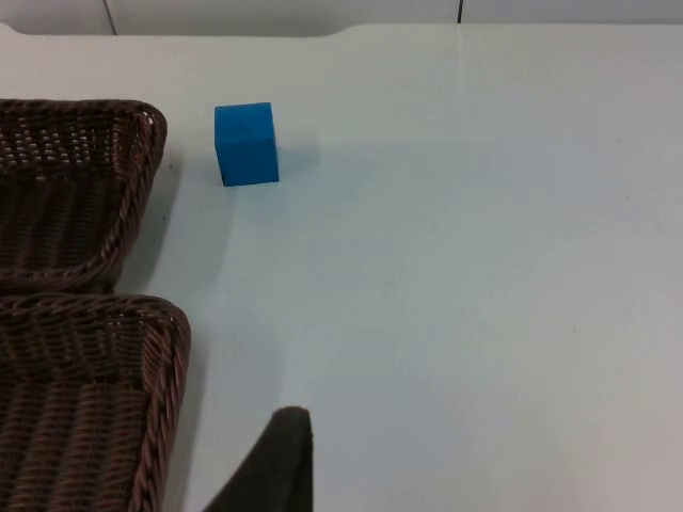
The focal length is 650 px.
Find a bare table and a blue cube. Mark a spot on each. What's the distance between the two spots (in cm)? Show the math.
Bare table: pixel (480, 268), depth ~ 50.1 cm
Blue cube: pixel (247, 144), depth ~ 53.9 cm
Offset in the image plane ~ 21.2 cm
Depth offset = 53.9 - 50.1 = 3.8 cm
Straight-line distance = sqrt(offset in the image plane**2 + depth offset**2) = sqrt(21.2**2 + 3.8**2) = 21.5 cm
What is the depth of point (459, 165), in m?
0.579
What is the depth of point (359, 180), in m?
0.571
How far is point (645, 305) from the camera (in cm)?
47.3
